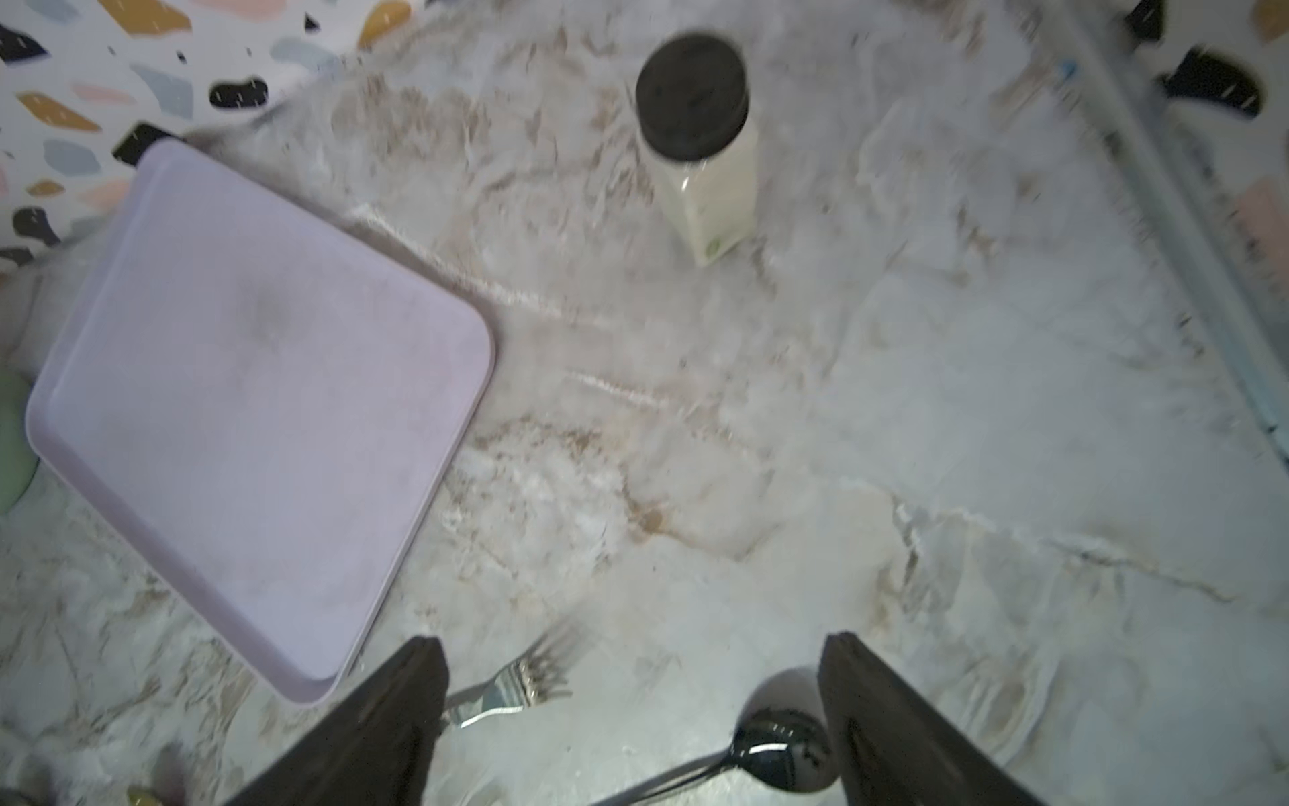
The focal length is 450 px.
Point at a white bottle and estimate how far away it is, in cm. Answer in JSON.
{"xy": [700, 160], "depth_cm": 17.9}
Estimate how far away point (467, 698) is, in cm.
27.5
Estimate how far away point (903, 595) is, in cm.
22.7
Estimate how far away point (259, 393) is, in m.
0.340
